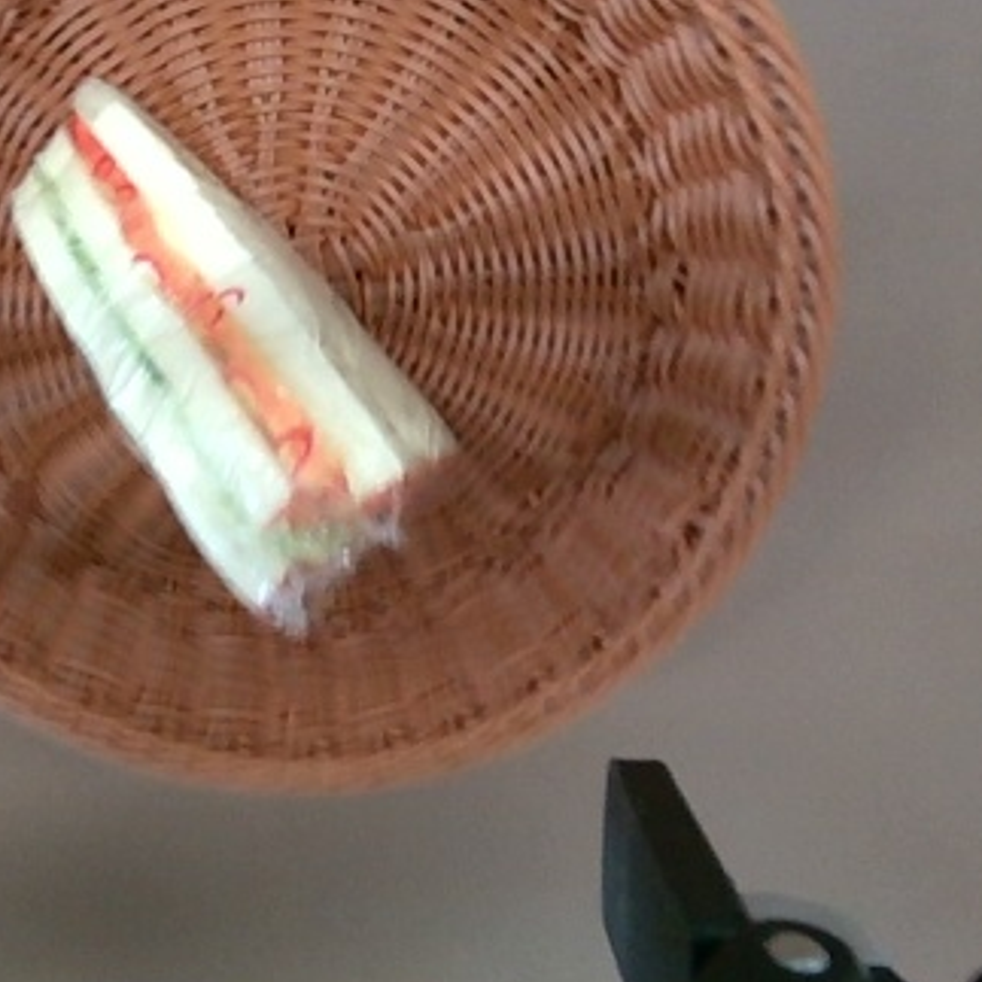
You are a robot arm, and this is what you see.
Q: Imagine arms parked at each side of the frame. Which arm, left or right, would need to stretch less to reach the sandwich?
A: left
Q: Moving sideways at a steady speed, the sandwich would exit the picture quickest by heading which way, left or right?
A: left
